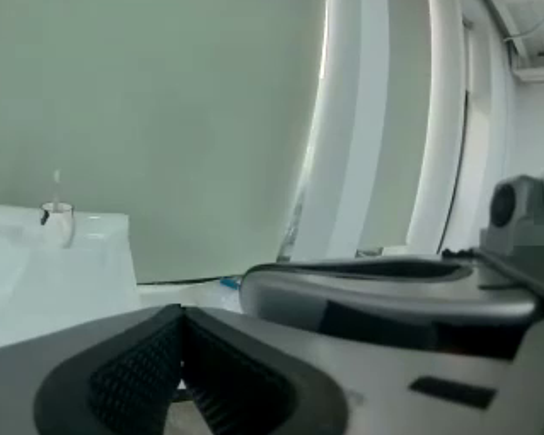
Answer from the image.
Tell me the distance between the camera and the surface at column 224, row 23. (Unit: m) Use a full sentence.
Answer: The surface at column 224, row 23 is at a depth of 0.783 m.
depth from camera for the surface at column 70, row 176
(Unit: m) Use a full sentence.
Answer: As far as I can tell, the surface at column 70, row 176 is 0.635 m from the camera.
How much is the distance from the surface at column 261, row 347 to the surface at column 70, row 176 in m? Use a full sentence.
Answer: The surface at column 261, row 347 and the surface at column 70, row 176 sit about 0.852 m from each other.
